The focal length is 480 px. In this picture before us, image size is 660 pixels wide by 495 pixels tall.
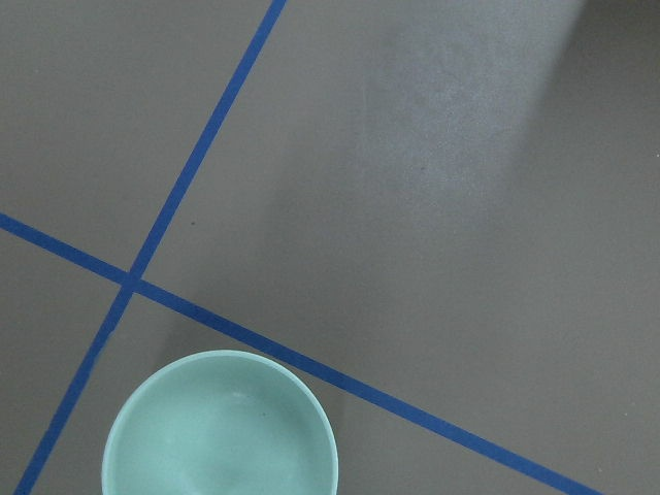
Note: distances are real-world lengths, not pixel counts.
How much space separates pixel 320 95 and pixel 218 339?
0.195m

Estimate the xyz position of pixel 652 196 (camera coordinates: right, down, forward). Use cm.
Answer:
(23.8, -3.6, 35.0)

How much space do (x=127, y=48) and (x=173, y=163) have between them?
0.323 ft

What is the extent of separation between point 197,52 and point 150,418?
10.40 inches

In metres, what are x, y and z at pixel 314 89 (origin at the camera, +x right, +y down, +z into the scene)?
(-0.012, -0.118, 0.359)

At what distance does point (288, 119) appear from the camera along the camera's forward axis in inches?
14.03

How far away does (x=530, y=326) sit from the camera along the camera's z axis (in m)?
0.338

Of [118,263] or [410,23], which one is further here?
[410,23]

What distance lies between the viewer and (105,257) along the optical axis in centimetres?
34.3

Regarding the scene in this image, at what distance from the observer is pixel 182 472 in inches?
12.31

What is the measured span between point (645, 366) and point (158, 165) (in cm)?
37.9

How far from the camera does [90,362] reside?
33.3 centimetres

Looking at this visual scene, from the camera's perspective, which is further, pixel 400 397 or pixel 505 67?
pixel 505 67

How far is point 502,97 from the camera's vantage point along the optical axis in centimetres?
35.9

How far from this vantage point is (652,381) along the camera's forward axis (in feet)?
1.095

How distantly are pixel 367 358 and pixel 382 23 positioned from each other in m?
0.253

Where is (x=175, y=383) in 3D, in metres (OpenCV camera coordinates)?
(-0.095, 0.084, 0.292)

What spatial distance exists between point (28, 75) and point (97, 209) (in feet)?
0.393

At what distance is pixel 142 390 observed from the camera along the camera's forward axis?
0.276 m

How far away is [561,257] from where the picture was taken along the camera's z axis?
0.344m

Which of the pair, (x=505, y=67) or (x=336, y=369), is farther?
(x=505, y=67)
